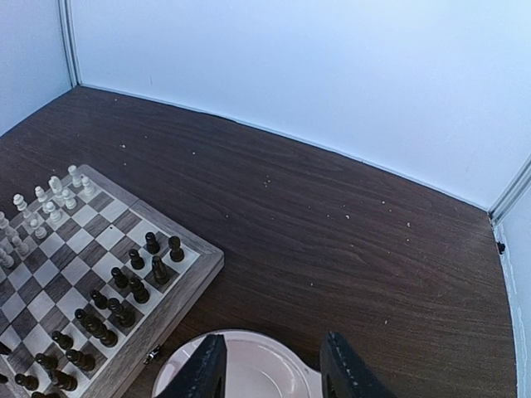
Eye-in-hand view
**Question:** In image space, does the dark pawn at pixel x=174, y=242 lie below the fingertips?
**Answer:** No

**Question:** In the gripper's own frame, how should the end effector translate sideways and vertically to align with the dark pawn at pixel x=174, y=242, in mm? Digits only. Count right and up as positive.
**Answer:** [-102, -69]

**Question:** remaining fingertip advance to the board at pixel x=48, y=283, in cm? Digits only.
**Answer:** 11.9

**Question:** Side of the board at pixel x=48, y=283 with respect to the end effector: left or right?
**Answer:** left

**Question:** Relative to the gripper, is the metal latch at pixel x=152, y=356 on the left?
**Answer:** Yes

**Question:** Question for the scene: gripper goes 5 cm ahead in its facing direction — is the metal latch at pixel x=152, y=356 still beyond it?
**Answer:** Yes

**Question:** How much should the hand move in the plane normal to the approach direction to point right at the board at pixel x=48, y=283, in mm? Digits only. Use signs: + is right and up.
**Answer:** [-255, -102]

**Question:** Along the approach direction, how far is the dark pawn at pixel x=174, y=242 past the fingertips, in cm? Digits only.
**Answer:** 17.5

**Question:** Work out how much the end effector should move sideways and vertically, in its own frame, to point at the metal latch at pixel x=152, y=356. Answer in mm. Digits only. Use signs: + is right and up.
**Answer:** [-117, -148]

